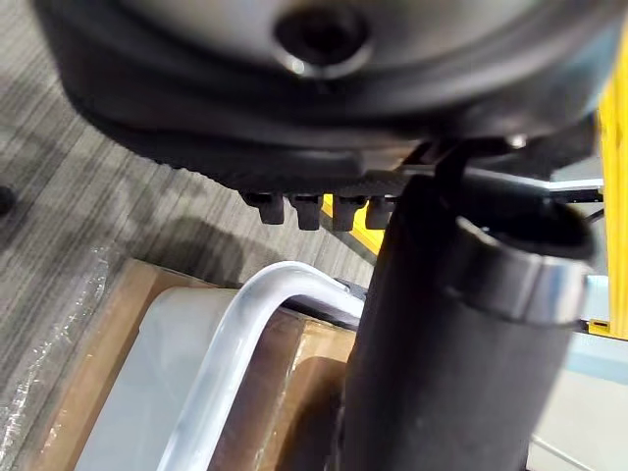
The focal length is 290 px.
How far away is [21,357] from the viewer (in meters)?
0.49

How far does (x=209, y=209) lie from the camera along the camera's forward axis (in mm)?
711

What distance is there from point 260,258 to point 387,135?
79.8cm

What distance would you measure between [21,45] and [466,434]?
770 millimetres

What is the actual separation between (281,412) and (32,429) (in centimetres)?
58.7

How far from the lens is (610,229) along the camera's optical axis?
17.08 inches

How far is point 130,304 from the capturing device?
0.55 metres

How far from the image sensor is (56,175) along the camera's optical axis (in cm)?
51.2

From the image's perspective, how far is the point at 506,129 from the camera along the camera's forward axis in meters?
0.05

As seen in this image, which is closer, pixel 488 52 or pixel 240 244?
pixel 488 52

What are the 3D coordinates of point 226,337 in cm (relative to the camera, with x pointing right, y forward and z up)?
(-7.7, 22.4, -6.3)

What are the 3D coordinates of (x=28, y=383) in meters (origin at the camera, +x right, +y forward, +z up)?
(-0.523, 0.503, -0.223)

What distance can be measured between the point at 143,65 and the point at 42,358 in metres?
0.71

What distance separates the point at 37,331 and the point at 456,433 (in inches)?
27.90

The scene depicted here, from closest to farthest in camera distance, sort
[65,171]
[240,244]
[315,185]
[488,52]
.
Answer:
[488,52] < [315,185] < [65,171] < [240,244]

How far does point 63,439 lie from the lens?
53.7 cm

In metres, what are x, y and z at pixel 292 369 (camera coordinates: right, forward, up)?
(-0.029, 0.242, -0.094)

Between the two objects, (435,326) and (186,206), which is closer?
(435,326)

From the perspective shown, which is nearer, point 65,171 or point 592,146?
point 592,146

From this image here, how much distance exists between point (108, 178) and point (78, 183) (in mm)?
49

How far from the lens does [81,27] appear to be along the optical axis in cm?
3.9

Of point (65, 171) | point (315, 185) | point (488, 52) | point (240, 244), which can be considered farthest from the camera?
point (240, 244)

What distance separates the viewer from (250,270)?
31.56 inches
